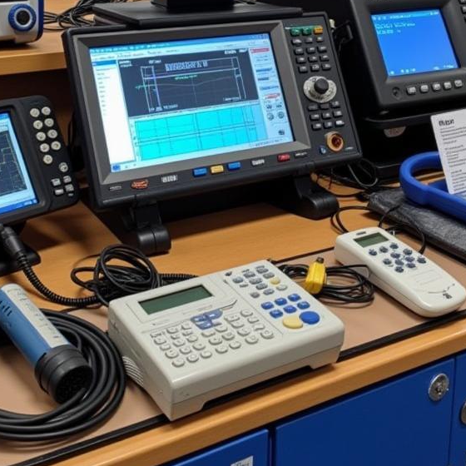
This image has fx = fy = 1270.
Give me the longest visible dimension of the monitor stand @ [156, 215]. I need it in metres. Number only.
0.31

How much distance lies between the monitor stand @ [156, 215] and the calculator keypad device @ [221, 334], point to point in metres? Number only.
0.30

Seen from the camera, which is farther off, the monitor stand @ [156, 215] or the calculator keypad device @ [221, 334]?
monitor stand

